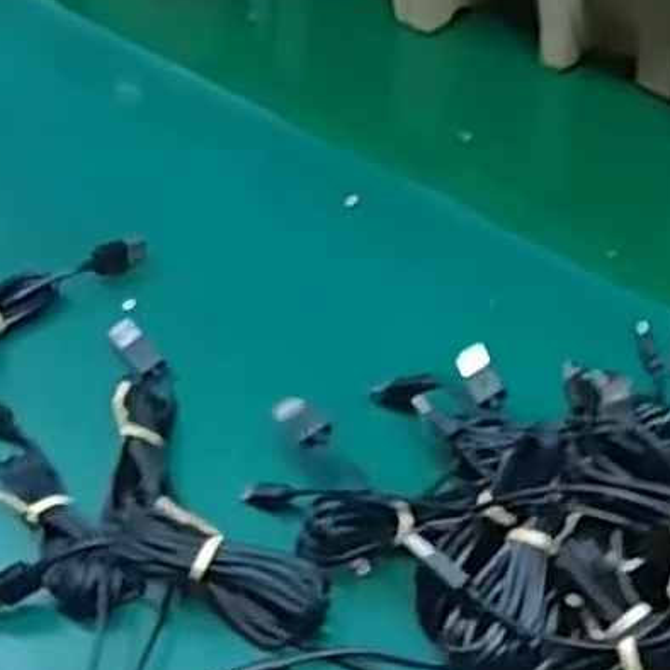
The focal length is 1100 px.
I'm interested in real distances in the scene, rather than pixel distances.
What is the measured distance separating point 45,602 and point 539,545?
0.676 feet

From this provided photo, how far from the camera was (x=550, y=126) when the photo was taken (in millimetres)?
757

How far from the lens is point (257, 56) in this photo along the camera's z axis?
90.3cm

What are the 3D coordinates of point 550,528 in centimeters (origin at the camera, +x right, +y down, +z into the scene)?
(8.2, 7.3, 40.8)

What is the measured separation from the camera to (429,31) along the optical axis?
2.565 feet

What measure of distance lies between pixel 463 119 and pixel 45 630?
473mm

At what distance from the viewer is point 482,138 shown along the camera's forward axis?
777mm

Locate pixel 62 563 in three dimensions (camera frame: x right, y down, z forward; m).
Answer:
(-0.109, 0.093, 0.454)

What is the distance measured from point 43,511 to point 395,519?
5.83 inches

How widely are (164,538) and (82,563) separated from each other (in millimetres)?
37

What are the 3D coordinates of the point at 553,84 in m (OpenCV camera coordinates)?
(0.149, -0.168, 0.755)

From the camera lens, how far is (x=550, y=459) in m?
0.40

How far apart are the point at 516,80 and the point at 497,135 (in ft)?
0.12

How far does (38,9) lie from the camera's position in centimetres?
79.9

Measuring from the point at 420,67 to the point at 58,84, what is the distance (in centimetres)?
24.2

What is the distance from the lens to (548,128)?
75.8 cm

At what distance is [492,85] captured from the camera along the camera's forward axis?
77.5 cm

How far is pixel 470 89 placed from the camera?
779 mm
